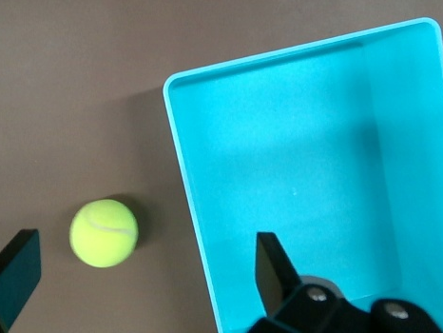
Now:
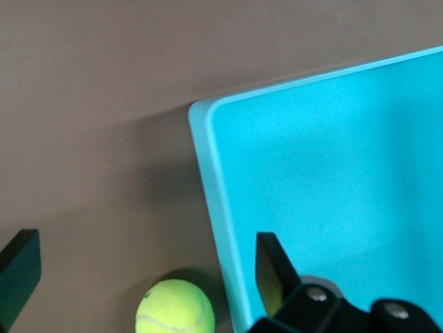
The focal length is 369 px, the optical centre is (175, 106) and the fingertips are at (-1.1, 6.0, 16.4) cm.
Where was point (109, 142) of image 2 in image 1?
[104, 114]
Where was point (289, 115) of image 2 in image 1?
[250, 87]
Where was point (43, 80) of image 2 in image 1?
[54, 64]
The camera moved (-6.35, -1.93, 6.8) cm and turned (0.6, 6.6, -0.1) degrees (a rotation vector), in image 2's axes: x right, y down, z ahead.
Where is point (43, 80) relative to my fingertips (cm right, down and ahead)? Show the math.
Match in image 1: (54, 64)
Lens distortion: small
With the camera's turn undone = (54, 64) rotated by (-0.6, -6.6, 0.1) degrees = (5, 66)
Shift in x = 5 - 43 = -38 px
Pixels from centre = 5 - 175 = -170 px
Depth = (focal length · move right - pixels from centre · move ahead) / shift = (369 · (-6.35) - (-170) · 6.8) / (-38) = (-2343.15 - (-1156)) / (-38) = -1187.15 / (-38) = 31.2 cm
Right of the camera = (x - centre x) · depth / focal length = (43 - 175) · 31.2 / 369 = -11.2 cm
Down from the camera = (y - centre y) · depth / focal length = (80 - 106) · 31.2 / 369 = -2.2 cm
Offset = (right, down, depth) - fingertips = (-11.2, -2.2, 31.2) - (-1.1, 6.0, 16.4) = (-10.1, -8.2, 14.8) cm
If I closed now, would that point be between the fingertips? no
